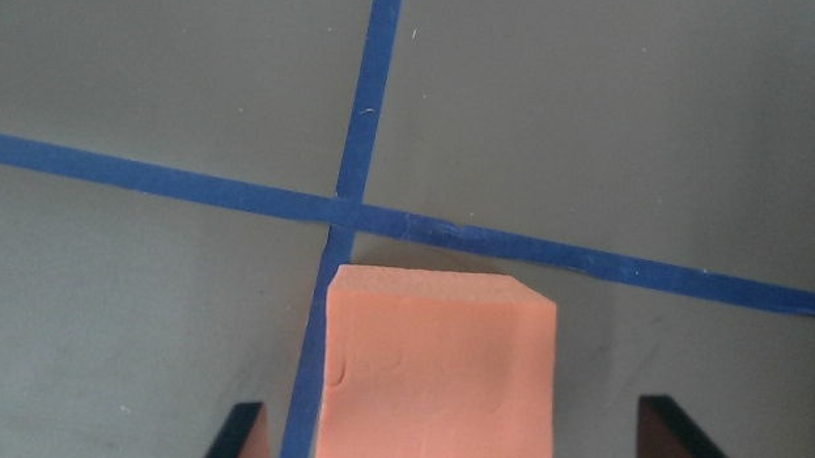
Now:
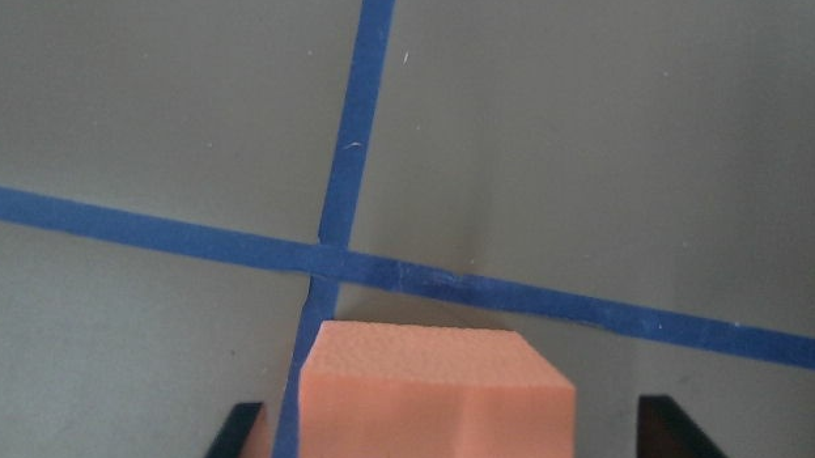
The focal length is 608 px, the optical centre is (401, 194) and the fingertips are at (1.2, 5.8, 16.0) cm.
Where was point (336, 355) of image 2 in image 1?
[356, 281]
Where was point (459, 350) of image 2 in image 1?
[459, 283]
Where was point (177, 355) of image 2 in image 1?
[212, 293]
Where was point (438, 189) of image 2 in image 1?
[442, 151]
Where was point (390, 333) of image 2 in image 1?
[400, 273]
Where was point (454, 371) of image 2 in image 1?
[455, 294]
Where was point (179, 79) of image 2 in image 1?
[214, 51]
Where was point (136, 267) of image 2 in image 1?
[176, 216]
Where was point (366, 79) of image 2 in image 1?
[379, 52]
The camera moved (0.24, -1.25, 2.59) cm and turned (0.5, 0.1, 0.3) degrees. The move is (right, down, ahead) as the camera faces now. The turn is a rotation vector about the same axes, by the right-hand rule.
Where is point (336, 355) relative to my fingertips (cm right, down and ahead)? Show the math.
Same point in image 1: (356, 281)
Lens distortion: small
Without the rotation = (356, 281) rotated by (-0.5, -0.1, -0.3) degrees = (355, 287)
Parallax in y = 287 - 355 = -68 px
Pixels from centre = 287 - 194 = 93 px
Depth = (focal length × move down - pixels from centre × move ahead) / parallax = (608 × (-1.25) - 93 × 2.59) / (-68) = (-760 - 240.87) / (-68) = -1000.87 / (-68) = 14.7 cm
Right of the camera = (x - centre x) × depth / focal length = (336 - 401) × 14.7 / 608 = -1.6 cm
Down from the camera = (y - centre y) × depth / focal length = (355 - 194) × 14.7 / 608 = 3.9 cm
Offset = (right, down, depth) - fingertips = (-1.6, 3.9, 14.7) - (1.2, 5.8, 16.0) = (-2.8, -1.9, -1.3) cm
Between the fingers? no
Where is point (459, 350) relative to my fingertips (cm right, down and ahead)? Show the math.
Same point in image 1: (459, 283)
Lens distortion: small
Without the rotation = (459, 283) rotated by (-0.5, -0.1, -0.3) degrees = (458, 288)
Parallax in y = 288 - 350 = -62 px
Pixels from centre = 288 - 194 = 94 px
Depth = (focal length × move down - pixels from centre × move ahead) / parallax = (608 × (-1.25) - 94 × 2.59) / (-62) = (-760 - 243.46) / (-62) = -1003.46 / (-62) = 16.2 cm
Right of the camera = (x - centre x) × depth / focal length = (459 - 401) × 16.2 / 608 = 1.5 cm
Down from the camera = (y - centre y) × depth / focal length = (350 - 194) × 16.2 / 608 = 4.2 cm
Offset = (right, down, depth) - fingertips = (1.5, 4.2, 16.2) - (1.2, 5.8, 16.0) = (0.3, -1.6, 0.2) cm
Between the fingers? maybe
